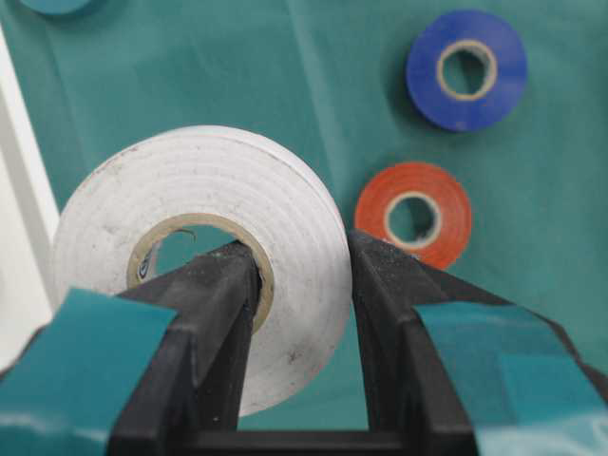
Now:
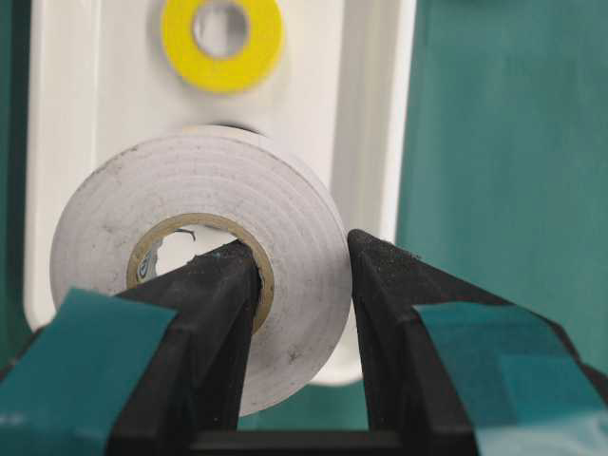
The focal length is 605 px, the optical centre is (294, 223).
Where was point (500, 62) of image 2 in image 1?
[128, 71]
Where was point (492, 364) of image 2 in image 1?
on the gripper
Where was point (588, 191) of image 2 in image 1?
hidden
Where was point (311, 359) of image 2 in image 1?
moved
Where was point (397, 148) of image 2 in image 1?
[41, 181]
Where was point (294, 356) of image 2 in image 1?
moved
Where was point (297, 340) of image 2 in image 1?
moved
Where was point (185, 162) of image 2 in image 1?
moved
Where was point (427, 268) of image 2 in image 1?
on the gripper
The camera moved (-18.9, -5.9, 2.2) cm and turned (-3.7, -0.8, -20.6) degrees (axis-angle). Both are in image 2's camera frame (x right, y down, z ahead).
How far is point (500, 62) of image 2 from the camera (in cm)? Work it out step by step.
In image 1: (128, 71)
Lens distortion: small
With the camera's turn undone = (128, 71) rotated by (3.7, 0.8, 20.6) degrees = (206, -18)
Disparity in x = 206 - 500 = -294 px
Pixels from centre = 206 - 294 = -88 px
Depth = (focal length * move right - pixels from centre * move ahead) / disparity = (605 * (-18.9) - (-88) * 2.2) / (-294) = (-11434.5 - (-193.6)) / (-294) = -11240.9 / (-294) = 38.2 cm
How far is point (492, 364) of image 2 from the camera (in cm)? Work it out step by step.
In image 1: it moves with the camera, so can't triangulate
Depth: about 8.4 cm
